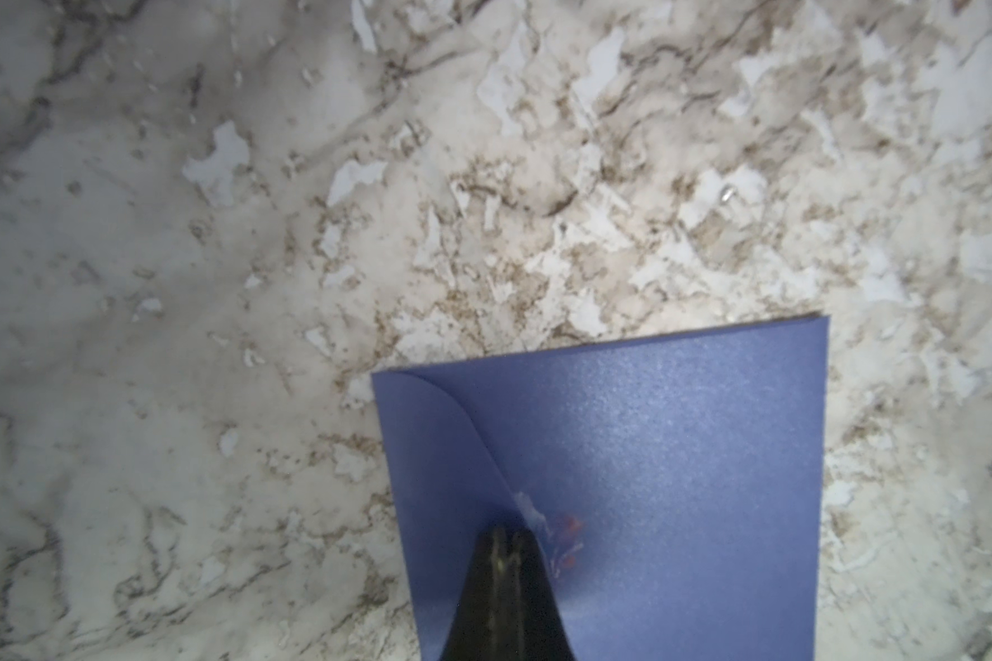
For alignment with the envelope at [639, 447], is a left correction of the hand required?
No.

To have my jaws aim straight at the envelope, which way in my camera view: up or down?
Up.

